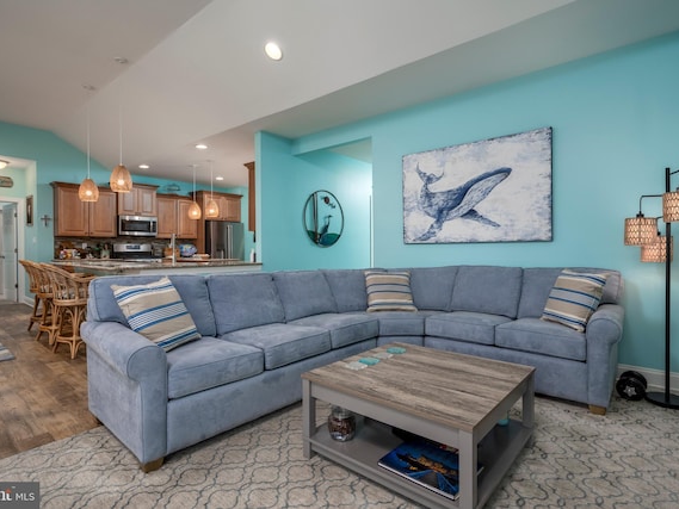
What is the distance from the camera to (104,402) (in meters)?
2.11

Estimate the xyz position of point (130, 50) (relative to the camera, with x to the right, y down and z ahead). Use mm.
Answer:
(-2247, -2196, 4094)

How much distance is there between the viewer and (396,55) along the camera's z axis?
3102 mm

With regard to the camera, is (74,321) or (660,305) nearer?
(660,305)

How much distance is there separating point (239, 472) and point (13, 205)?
8.17 metres

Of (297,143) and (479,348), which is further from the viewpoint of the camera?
(297,143)

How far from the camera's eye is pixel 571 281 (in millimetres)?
2782

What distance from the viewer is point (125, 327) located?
2.21 meters

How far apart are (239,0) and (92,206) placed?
17.3ft

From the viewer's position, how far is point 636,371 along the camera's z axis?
9.76 feet

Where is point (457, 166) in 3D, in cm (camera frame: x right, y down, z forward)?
(121, -90, 389)

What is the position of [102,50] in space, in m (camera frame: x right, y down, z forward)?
(-2.55, -2.19, 4.09)

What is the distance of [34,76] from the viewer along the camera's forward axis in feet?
15.4

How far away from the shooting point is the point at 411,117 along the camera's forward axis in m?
4.26

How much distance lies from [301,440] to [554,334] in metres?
1.79

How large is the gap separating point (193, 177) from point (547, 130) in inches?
253

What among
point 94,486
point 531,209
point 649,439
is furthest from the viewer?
point 531,209

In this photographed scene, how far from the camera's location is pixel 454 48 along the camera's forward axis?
286 centimetres

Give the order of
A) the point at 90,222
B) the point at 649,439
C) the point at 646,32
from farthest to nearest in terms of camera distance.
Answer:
the point at 90,222, the point at 646,32, the point at 649,439

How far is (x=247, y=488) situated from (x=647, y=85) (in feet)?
12.5

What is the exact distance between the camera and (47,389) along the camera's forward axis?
9.49 feet

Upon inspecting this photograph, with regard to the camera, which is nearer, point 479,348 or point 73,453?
point 73,453

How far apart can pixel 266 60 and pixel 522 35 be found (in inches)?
87.1
